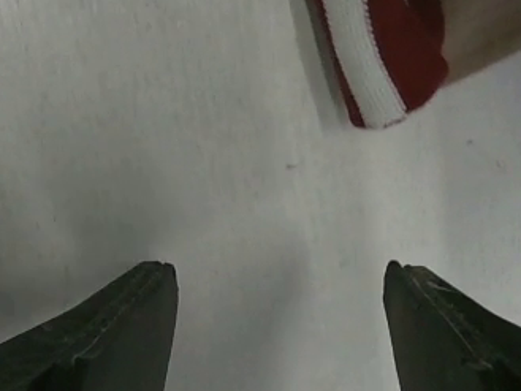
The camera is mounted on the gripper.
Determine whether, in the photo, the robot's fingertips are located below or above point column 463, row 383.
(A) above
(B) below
(A) above

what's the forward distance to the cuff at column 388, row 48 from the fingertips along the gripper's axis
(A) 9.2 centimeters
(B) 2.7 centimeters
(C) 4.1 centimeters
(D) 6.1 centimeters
(C) 4.1 centimeters

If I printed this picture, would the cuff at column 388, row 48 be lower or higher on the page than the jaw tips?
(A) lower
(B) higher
(B) higher

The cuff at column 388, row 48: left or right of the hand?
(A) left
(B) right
(B) right

